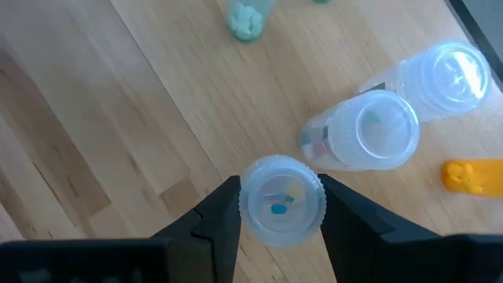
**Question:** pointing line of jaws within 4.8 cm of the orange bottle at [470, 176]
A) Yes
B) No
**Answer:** B)

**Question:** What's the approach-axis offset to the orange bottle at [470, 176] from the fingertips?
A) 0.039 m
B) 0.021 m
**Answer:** A)

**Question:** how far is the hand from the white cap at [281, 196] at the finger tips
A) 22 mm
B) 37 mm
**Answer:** A)

